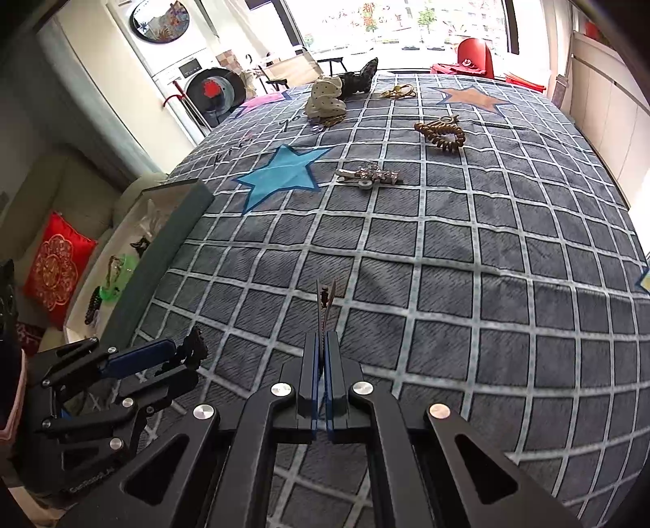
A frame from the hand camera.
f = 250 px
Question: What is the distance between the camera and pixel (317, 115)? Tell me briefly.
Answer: The distance between the lens and pixel (317, 115) is 32 cm.

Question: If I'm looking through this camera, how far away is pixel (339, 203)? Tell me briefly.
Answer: The distance between the lens and pixel (339, 203) is 21 cm.

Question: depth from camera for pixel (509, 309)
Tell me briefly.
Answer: The distance between the lens and pixel (509, 309) is 12 cm.

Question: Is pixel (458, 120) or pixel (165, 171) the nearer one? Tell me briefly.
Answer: Weighing pixel (458, 120) against pixel (165, 171) for camera distance, the nearer is pixel (458, 120).

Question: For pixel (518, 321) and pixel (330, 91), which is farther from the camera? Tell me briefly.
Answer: For pixel (518, 321) versus pixel (330, 91), the deeper object is pixel (330, 91).

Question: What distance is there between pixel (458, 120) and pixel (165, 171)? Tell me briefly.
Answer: distance from pixel (458, 120) to pixel (165, 171) is roughly 122 cm

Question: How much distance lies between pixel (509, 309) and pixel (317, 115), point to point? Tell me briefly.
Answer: Measured in 3D, the distance from pixel (509, 309) to pixel (317, 115) is 36 cm.

